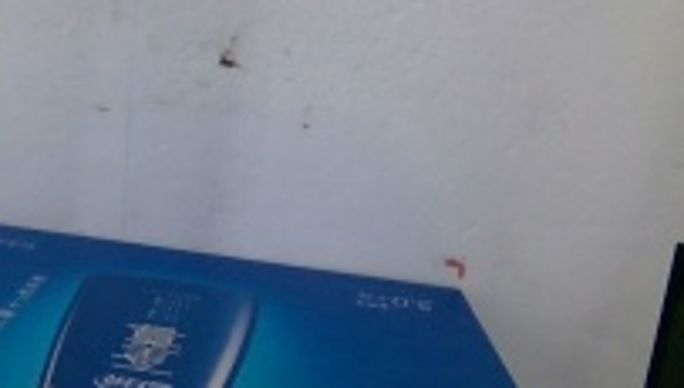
Q1. point column 544, row 342 further than 69 centimeters from cam
True or false?
A1. False.

Q2. Tell me how far into the scene point column 402, row 173 sits, measured from the camera. Answer in cm. Roughly is fine.
A2. The depth is 32 centimeters.

Q3. At what distance from the camera does point column 82, row 55 appear in cm? Roughly is fine.
A3. About 30 centimeters.

